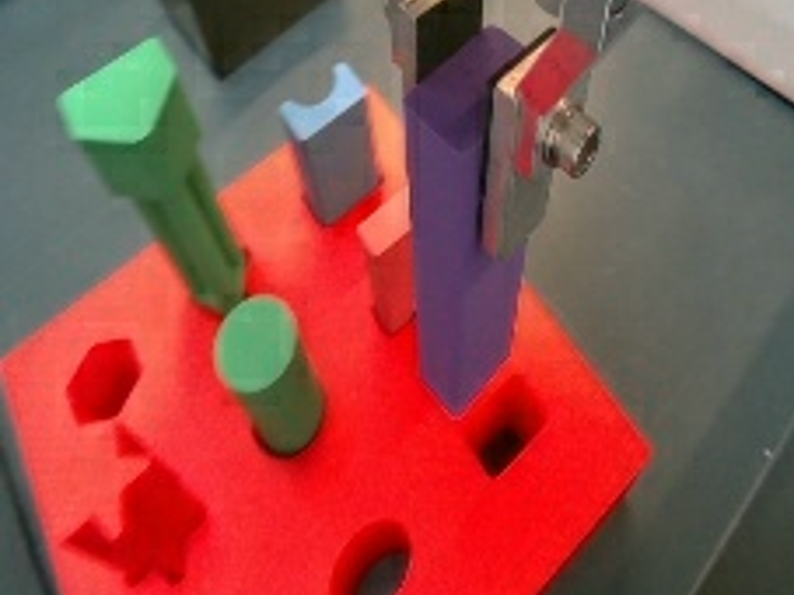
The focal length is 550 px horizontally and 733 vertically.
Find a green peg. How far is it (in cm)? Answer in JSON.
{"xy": [260, 355], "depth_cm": 21.5}
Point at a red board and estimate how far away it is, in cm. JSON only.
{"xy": [278, 554], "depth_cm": 23.4}
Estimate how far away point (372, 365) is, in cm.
26.7
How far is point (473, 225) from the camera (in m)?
0.140
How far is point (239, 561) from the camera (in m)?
0.234
